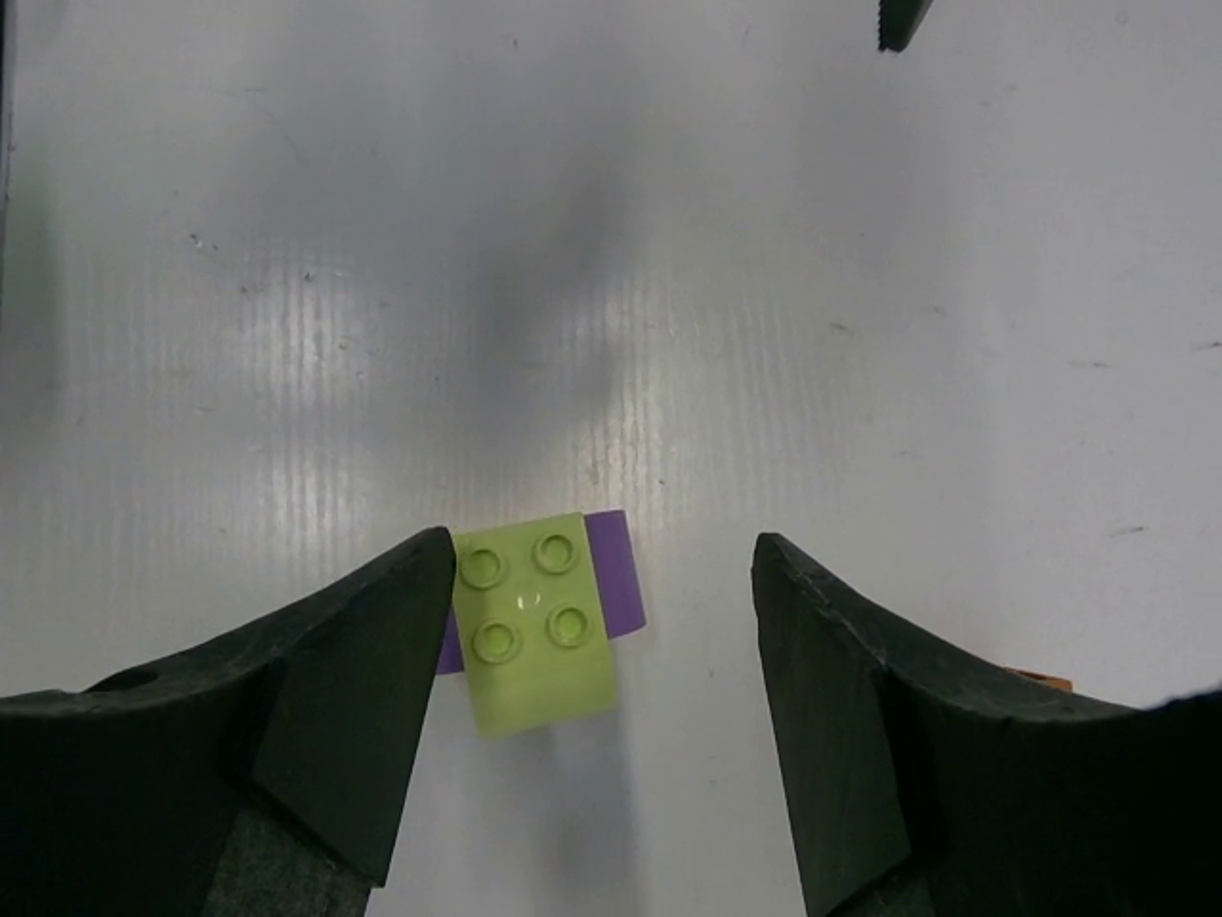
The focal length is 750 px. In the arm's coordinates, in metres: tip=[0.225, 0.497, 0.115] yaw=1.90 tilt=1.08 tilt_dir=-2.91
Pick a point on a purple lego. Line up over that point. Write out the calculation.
Purple lego: pixel (621, 600)
Where the gripper would land: (588, 553)
Offset right in the picture ≈ 0.011 m
Offset up in the picture ≈ -0.010 m
Picture right, in the arm's axes = (cos(yaw), sin(yaw)) = (cos(1.90), sin(1.90)) = (-0.323, 0.946)
Picture up, in the arm's axes = (-sin(yaw), cos(yaw)) = (-0.946, -0.323)
Move = offset right × picture right + offset up × picture up = 0.011 × (-0.323, 0.946) + (-0.010) × (-0.946, -0.323) = (0.006, 0.014) m
Target = tip + move = (0.225, 0.497) + (0.006, 0.014) = (0.231, 0.511) m
Distance to move = √(0.006² + 0.014²) = 0.015 m
Lined up before moving (within 0.02 m)? 0.015 < 0.02, so yes
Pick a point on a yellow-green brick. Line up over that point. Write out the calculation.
Yellow-green brick: pixel (527, 610)
Where the gripper would land: (588, 553)
Offset right in the picture ≈ -0.013 m
Offset up in the picture ≈ -0.013 m
Picture right, in the arm's axes = (cos(yaw), sin(yaw)) = (cos(1.90), sin(1.90)) = (-0.323, 0.946)
Picture up, in the arm's axes = (-sin(yaw), cos(yaw)) = (-0.946, -0.323)
Move = offset right × picture right + offset up × picture up = -0.013 × (-0.323, 0.946) + (-0.013) × (-0.946, -0.323) = (0.016, -0.008) m
Target = tip + move = (0.225, 0.497) + (0.016, -0.008) = (0.241, 0.489) m
Distance to move = √(0.016² + (-0.008)²) = 0.018 m
Lined up before moving (within 0.02 m)? 0.018 < 0.02, so yes
